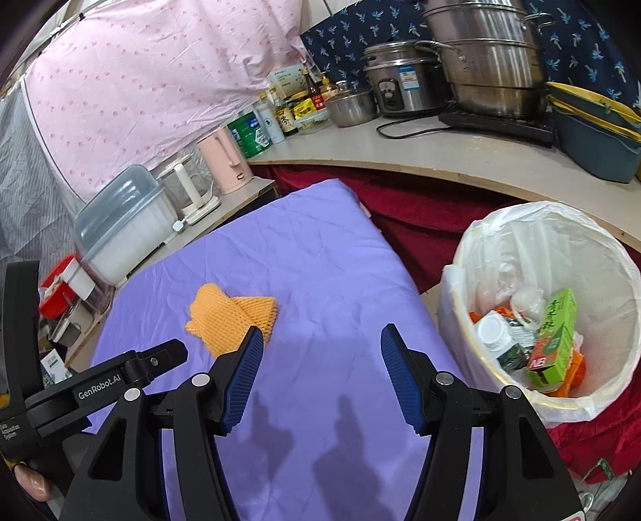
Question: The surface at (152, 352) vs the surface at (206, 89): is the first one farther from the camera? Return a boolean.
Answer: False

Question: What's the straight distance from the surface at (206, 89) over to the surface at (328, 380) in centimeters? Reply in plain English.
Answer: Straight line: 113.2 cm.

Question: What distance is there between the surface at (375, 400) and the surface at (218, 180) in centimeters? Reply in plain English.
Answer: The distance is about 89.7 cm.

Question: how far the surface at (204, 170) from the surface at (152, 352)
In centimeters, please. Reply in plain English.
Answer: approx 94.6 cm

